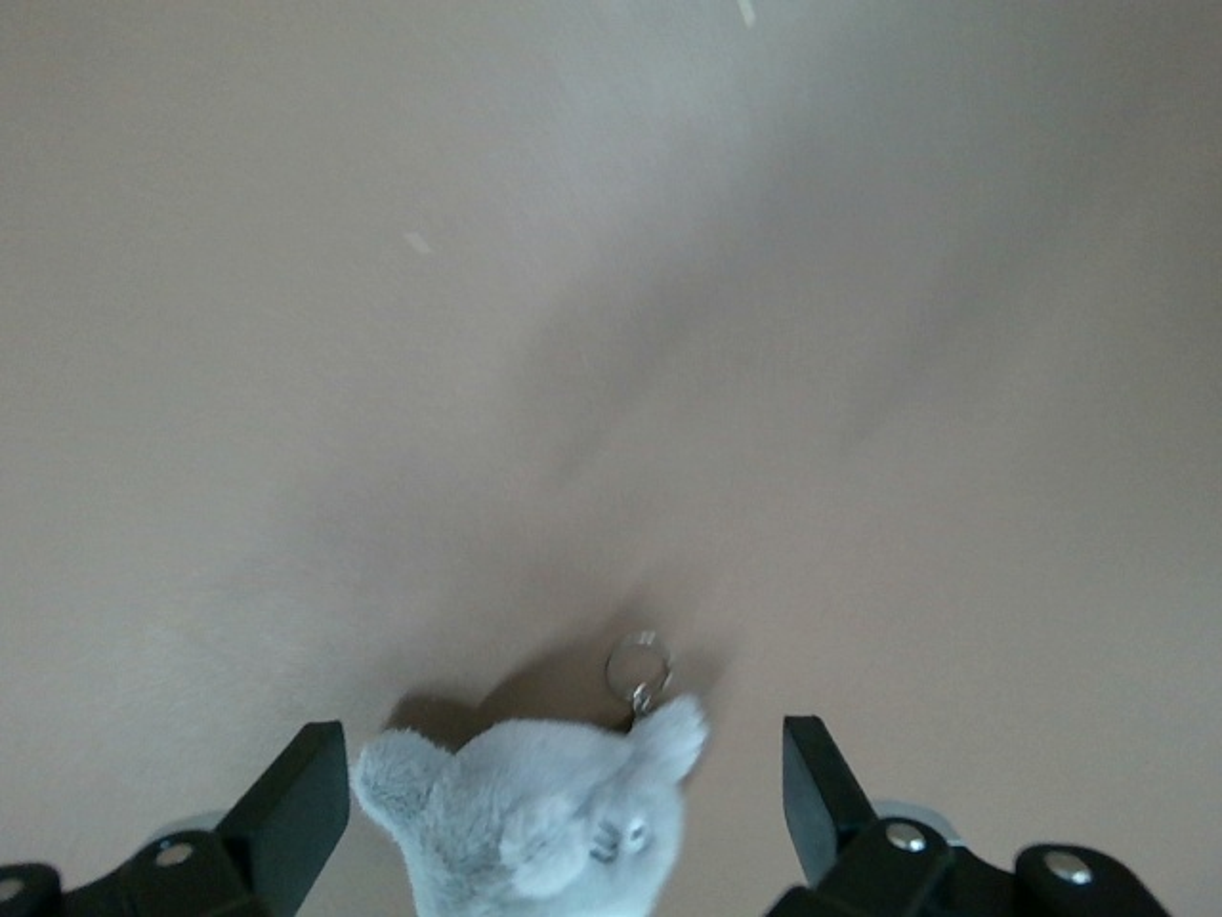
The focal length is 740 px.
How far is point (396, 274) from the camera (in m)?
0.240
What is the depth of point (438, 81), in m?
0.232
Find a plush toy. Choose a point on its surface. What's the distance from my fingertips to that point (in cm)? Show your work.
Where the fingertips would meet: at (566, 730), depth: about 16.4 cm
Plush toy: at (545, 820), depth: about 20.2 cm
Ahead = object depth - fingertip depth = 20.2 - 16.4 = 3.8 cm
Right of the fingertips: about -0.9 cm
Down from the fingertips: about 3.9 cm
Straight-line distance = sqrt(ahead^2 + right^2 + down^2) = sqrt(3.8^2 + (-0.9)^2 + 3.9^2) = 5.5 cm
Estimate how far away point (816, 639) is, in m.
0.276
